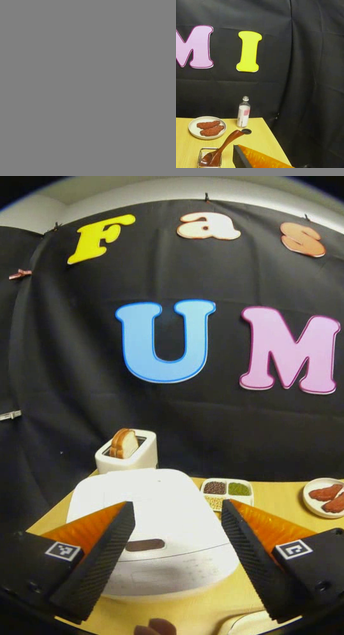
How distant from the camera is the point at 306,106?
910mm

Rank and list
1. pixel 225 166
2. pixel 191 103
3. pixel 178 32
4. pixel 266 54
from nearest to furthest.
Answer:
pixel 225 166 → pixel 178 32 → pixel 191 103 → pixel 266 54

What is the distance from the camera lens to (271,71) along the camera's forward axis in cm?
94.3

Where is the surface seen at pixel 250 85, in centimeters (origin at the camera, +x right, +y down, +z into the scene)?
(-6.6, 1.1, 89.9)

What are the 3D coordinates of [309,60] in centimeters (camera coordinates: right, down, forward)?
(37.8, -18.6, 90.4)

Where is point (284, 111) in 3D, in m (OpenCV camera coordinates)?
(0.207, 0.235, 1.018)

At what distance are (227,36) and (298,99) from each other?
684 millimetres

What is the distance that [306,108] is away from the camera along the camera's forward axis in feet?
2.980

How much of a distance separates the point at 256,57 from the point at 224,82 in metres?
0.284

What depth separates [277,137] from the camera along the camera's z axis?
1.039m

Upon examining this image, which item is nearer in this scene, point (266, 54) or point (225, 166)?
point (225, 166)

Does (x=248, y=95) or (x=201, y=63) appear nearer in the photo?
(x=201, y=63)

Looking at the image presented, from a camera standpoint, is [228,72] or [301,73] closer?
[228,72]

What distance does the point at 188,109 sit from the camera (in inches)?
30.18

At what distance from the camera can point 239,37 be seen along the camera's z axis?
31.47 inches

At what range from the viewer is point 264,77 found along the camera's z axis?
93.1cm

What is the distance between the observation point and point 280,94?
1.021m

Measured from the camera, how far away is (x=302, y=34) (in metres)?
0.928

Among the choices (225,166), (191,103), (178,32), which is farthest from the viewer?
(191,103)

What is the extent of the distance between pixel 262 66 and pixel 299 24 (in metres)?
0.510

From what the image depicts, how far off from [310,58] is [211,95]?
0.752 m

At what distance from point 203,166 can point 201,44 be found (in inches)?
28.26

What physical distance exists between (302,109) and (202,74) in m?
0.743
